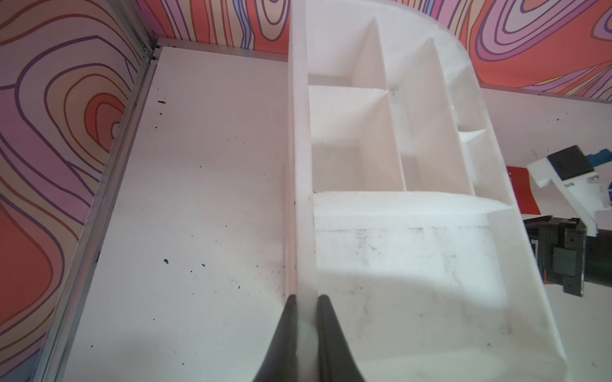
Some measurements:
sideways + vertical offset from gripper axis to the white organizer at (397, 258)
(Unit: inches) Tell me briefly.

Move 2.6 inches right and 1.1 inches down.

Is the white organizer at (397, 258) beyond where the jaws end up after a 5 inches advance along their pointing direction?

No

